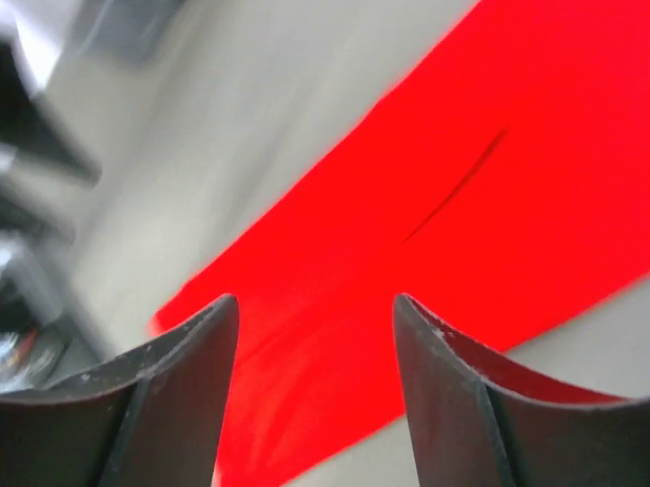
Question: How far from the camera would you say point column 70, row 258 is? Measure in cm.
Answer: 53.9 centimetres

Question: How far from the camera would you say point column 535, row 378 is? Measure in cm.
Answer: 7.7 centimetres

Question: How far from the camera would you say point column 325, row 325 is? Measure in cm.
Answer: 35.2 centimetres

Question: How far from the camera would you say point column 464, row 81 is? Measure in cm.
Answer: 32.3 centimetres

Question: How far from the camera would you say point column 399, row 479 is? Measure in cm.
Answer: 31.2 centimetres

